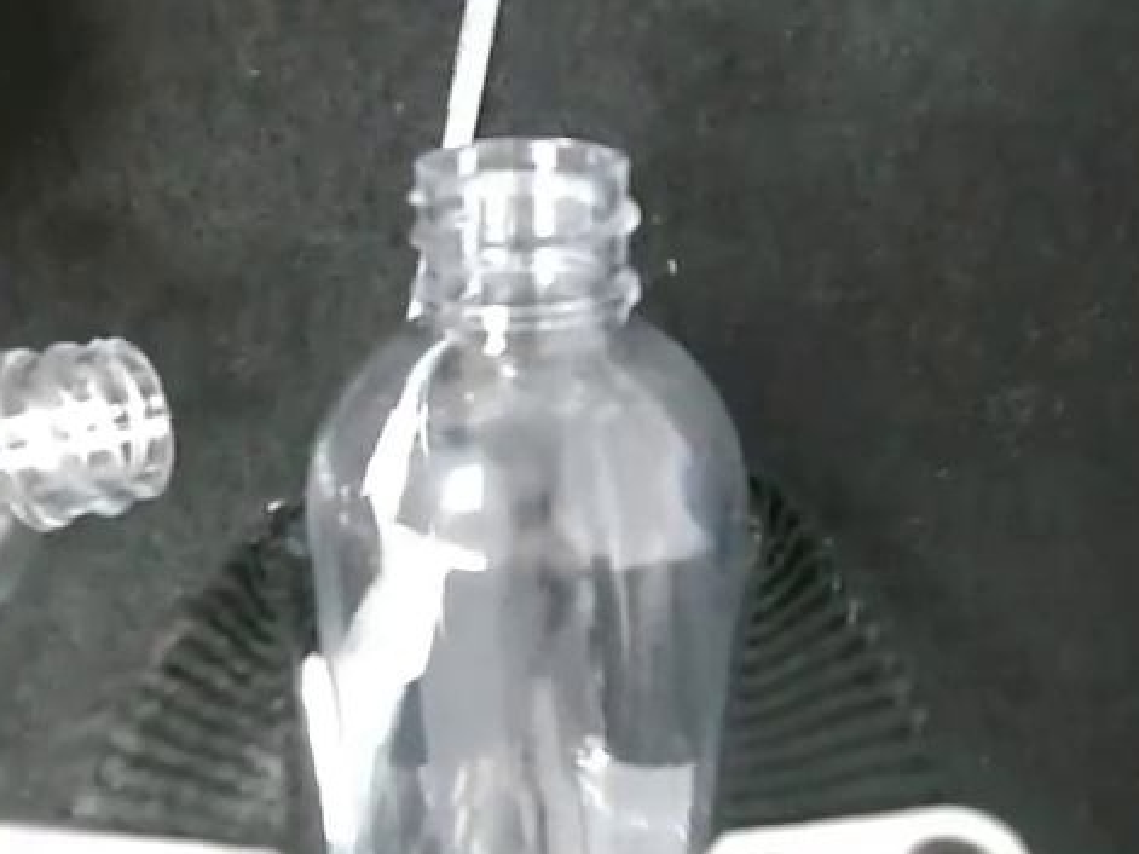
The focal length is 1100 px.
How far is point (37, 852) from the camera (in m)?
0.078
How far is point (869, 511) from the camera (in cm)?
14.4
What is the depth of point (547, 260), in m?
0.109
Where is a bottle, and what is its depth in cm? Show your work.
Pixel: (528, 482)
Edges: (313, 550), (746, 550)
Span in pixels = 746 − 313 = 433 px
Actual span ≈ 4.5 cm
Depth = focal length × actual span ÷ span in pixels = 1100 × 4.5 ÷ 433 = 11.4 cm
